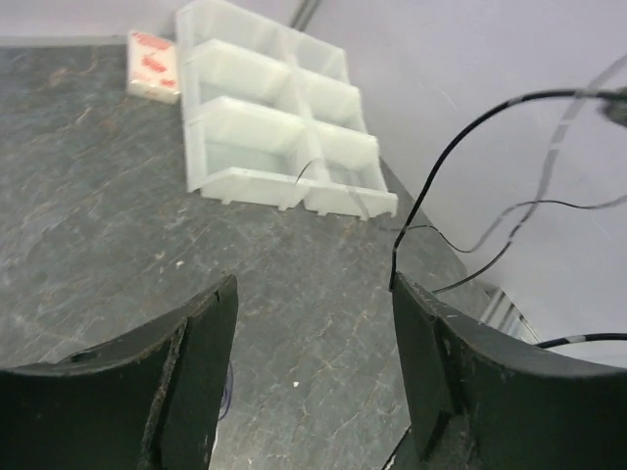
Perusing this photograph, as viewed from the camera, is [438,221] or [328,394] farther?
[438,221]

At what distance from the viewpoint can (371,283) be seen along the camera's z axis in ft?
2.030

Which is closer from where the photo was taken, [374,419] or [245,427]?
[245,427]

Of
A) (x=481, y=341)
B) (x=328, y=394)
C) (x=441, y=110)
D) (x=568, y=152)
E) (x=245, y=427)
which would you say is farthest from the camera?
(x=441, y=110)

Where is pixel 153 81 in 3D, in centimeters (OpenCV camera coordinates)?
(-23.6, -21.9, 54.0)

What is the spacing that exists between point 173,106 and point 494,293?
27.52 inches

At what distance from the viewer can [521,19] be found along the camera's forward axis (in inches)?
24.04

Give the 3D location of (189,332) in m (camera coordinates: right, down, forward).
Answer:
(-0.032, 0.023, 0.093)

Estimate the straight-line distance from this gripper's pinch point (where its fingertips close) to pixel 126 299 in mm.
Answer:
337

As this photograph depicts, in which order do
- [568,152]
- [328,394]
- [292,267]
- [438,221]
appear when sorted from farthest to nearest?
[438,221], [568,152], [292,267], [328,394]

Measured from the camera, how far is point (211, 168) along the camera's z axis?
551 mm

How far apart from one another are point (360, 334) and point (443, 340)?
1.580 ft

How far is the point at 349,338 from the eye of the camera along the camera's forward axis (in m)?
0.544

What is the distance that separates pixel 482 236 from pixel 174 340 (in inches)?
31.14

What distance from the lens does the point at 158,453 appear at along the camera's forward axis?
76 mm

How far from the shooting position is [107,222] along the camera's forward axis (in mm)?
440

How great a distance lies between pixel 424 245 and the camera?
74.3 cm

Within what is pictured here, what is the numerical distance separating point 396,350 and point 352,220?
225 mm

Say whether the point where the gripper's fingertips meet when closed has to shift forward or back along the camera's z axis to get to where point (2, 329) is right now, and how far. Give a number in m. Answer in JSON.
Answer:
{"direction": "forward", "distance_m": 0.195}

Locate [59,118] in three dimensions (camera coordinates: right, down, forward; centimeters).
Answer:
(-32.1, -14.4, 46.8)

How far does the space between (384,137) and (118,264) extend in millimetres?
606

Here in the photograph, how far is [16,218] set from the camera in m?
0.392

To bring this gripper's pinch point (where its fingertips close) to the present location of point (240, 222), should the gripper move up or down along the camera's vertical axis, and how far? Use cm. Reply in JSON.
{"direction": "up", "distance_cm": 3.8}

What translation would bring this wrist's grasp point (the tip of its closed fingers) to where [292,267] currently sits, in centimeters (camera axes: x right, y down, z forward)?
(-3.6, 2.6, 40.1)

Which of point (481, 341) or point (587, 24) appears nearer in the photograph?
point (481, 341)

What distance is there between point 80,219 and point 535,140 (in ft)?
2.297

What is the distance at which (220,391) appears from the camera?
123mm
